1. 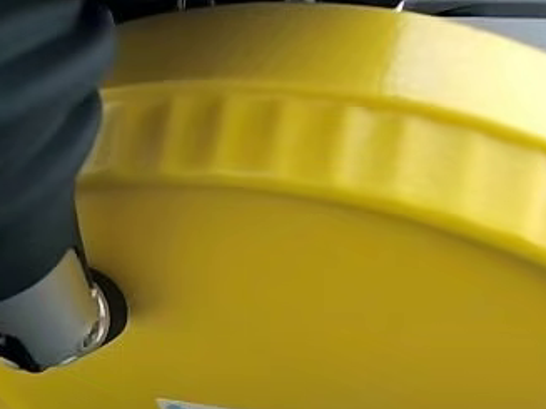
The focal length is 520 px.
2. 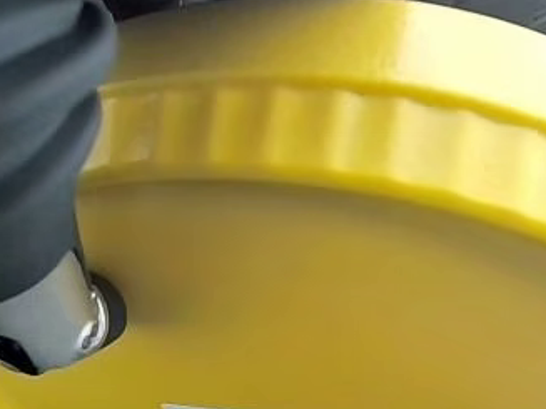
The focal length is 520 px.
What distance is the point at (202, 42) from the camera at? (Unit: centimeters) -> 8.0 centimetres
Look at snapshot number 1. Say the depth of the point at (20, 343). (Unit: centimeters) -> 8.2 centimetres
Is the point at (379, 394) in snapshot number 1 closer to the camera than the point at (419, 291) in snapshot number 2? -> No
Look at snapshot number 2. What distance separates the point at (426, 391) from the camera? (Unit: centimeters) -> 13.2 centimetres
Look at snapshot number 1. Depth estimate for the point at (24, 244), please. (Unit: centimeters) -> 6.7 centimetres
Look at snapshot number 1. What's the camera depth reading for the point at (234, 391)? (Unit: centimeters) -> 14.8 centimetres
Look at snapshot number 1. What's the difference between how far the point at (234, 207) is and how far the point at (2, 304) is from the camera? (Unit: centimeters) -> 2.1 centimetres
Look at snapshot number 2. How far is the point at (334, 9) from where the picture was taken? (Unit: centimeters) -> 8.3 centimetres
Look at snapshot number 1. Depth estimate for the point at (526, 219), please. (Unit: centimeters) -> 7.2 centimetres
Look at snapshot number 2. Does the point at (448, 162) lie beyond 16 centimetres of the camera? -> No
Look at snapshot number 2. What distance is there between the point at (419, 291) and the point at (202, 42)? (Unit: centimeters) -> 6.0 centimetres
